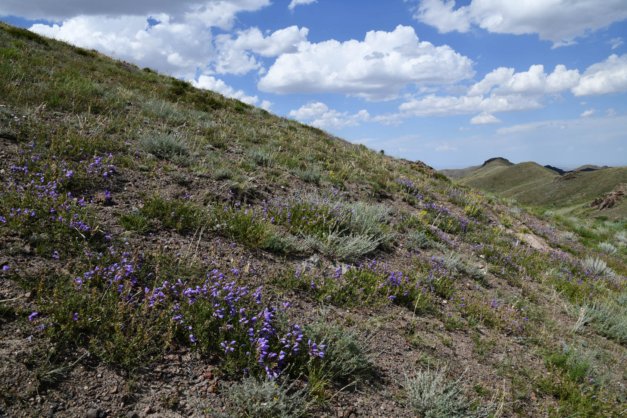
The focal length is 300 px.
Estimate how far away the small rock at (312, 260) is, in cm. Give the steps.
Opposite edges: (305, 265), (320, 265)
True size ≈ 23.0 cm
Size in the image = 320 − 305 = 15 px
Depth = focal length × true size ÷ size in the image = 300 × 23.0 ÷ 15 = 460.0 cm
